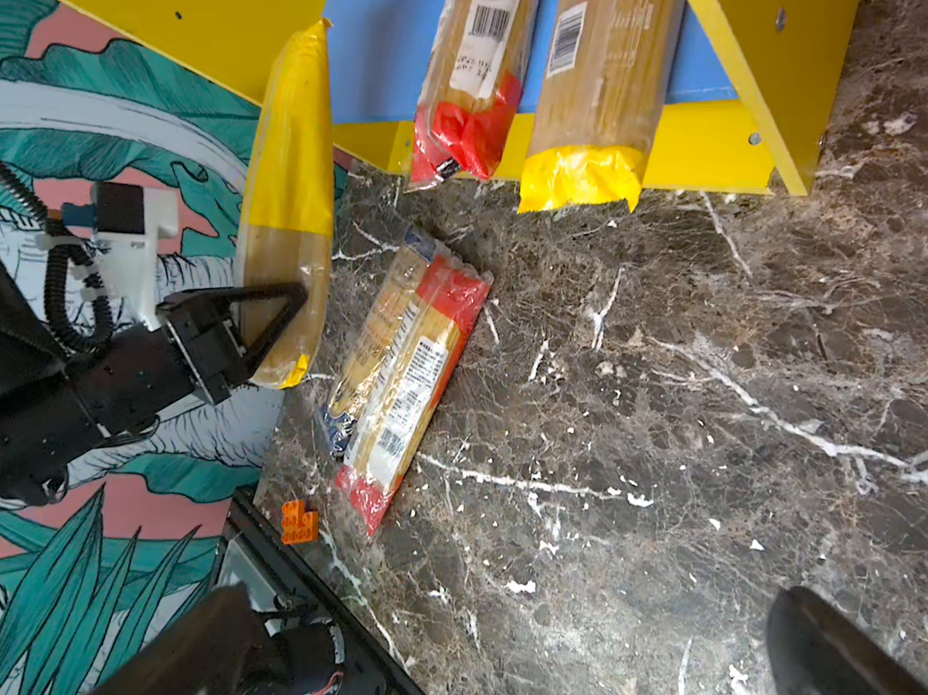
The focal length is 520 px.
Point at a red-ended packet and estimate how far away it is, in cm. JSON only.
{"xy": [437, 322], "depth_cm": 53.3}
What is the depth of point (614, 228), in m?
0.468
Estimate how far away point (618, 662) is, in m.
0.393
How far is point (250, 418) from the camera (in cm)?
79.6
